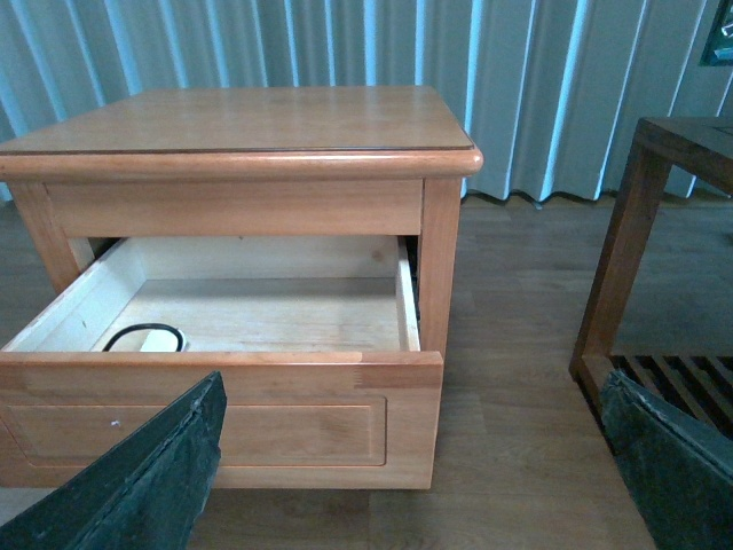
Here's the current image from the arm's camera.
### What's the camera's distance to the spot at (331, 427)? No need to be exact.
14 inches.

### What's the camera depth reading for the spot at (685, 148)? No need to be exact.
21 inches.

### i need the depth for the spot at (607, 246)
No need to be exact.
28 inches.

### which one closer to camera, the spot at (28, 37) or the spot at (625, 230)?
The spot at (625, 230).

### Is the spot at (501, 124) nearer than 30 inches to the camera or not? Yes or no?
No.

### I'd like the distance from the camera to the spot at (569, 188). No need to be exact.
59 inches.

